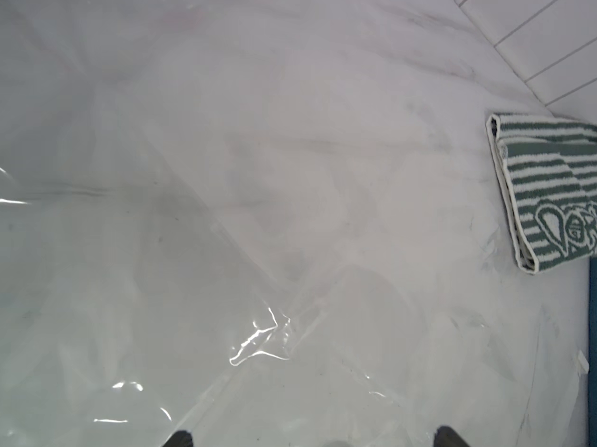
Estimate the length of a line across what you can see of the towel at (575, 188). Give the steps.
True size ~ 18.6 cm
Opposite edges: (560, 118), (590, 255)
Size in pixels = sqrt((590 - 560)**2 + (255 - 118)**2) = 140 px
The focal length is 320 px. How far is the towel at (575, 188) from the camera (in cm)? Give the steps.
Depth = focal length * true size / size in pixels = 320 * 18.6 / 140 = 42.5 cm
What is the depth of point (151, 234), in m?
0.196
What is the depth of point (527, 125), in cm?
41.4
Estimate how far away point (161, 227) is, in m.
0.200
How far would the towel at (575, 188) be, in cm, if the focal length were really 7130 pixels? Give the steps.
Depth = focal length * true size / size in pixels = 7130 * 18.6 / 140 = 947.3 cm
